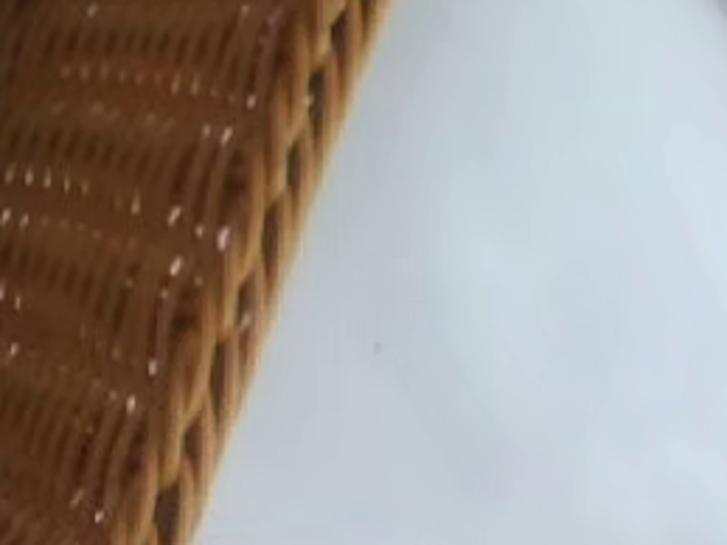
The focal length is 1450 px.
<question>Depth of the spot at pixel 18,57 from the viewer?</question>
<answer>I'd say 30cm.</answer>
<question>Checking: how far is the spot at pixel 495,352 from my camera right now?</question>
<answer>40cm, roughly.</answer>
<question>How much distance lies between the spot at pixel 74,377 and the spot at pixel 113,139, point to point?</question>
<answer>About 5cm apart.</answer>
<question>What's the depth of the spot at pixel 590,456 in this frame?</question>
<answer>That's 42cm.</answer>
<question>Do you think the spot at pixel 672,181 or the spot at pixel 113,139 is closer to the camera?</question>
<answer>I'd say the spot at pixel 113,139.</answer>
